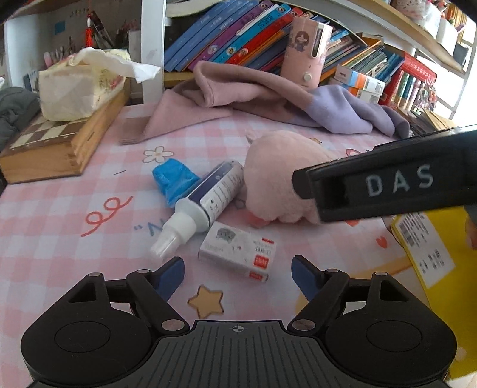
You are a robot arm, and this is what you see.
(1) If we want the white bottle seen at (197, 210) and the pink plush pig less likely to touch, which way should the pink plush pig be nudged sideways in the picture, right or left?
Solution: right
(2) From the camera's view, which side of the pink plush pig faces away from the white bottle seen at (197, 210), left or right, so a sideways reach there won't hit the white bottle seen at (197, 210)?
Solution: right
